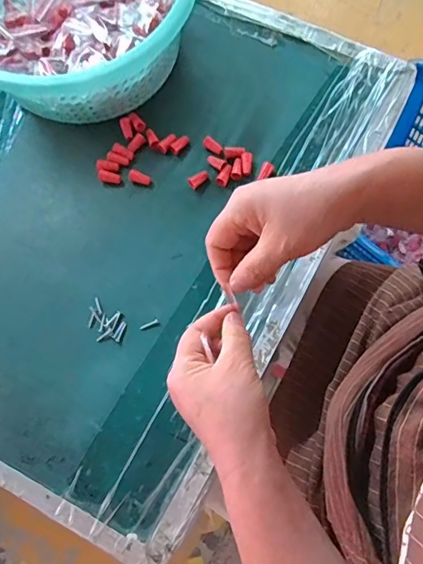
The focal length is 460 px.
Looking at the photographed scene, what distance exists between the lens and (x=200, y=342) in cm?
34.8

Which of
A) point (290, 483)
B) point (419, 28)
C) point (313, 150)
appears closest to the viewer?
point (290, 483)

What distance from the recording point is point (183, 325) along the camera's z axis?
0.474 meters

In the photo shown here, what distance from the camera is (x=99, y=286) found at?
0.505 metres

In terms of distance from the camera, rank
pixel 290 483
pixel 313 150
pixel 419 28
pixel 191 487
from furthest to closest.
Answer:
pixel 419 28, pixel 313 150, pixel 191 487, pixel 290 483

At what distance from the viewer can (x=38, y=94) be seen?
0.490 meters

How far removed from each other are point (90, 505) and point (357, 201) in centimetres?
36.4

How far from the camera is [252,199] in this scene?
1.098 ft

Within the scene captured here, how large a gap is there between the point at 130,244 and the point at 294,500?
32.3 cm

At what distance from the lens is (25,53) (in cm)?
55.0

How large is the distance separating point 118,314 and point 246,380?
213mm

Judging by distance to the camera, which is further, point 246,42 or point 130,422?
point 246,42

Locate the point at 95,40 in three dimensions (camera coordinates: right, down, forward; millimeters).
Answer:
(-117, -245, 524)

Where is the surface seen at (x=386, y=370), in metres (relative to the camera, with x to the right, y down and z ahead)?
(0.135, 0.070, 0.336)

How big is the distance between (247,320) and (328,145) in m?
0.217

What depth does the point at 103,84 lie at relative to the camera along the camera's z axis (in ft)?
1.642

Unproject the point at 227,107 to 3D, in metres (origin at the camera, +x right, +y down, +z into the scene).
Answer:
(0.021, -0.194, 0.553)

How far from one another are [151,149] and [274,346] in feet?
0.868

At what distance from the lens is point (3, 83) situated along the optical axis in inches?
18.76

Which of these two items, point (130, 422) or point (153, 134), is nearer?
point (130, 422)

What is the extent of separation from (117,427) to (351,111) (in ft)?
1.381

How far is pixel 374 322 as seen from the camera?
480 millimetres

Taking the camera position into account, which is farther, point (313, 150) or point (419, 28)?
point (419, 28)
